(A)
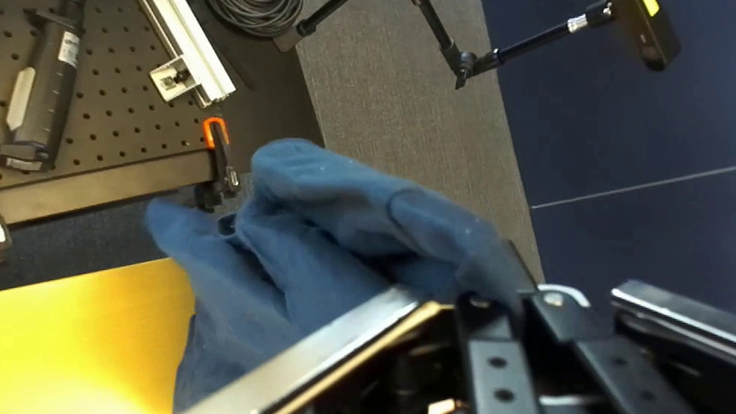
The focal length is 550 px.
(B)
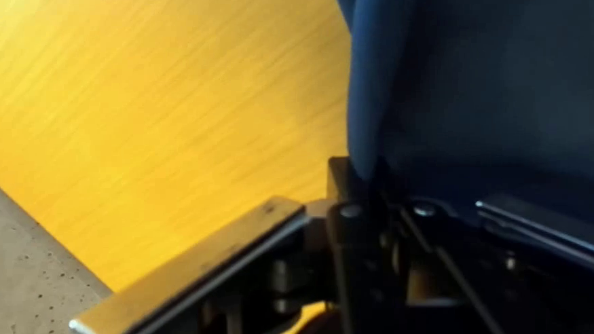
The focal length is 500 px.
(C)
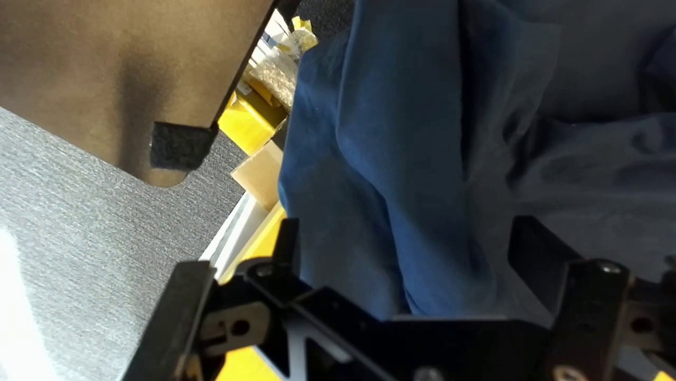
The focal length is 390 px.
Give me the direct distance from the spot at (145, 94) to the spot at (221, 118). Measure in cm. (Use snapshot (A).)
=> 9.6 cm.
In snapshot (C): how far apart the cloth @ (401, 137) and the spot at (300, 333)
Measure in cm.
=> 10.5 cm.
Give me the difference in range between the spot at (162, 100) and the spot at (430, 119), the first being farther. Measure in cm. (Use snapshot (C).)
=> 3.3 cm.
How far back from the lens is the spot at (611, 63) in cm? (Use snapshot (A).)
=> 182.1 cm.
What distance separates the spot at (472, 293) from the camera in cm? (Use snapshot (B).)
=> 9.4 cm.
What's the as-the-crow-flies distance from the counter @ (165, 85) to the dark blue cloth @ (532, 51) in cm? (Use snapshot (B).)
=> 13.9 cm.
